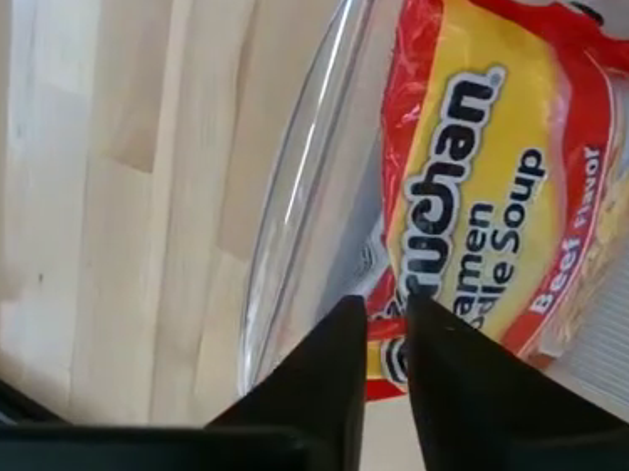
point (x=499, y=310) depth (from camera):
14.7 cm
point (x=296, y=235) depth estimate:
25.8 cm
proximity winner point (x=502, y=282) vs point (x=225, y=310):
point (x=502, y=282)
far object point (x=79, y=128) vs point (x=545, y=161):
point (x=79, y=128)
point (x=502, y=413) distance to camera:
6.1 cm
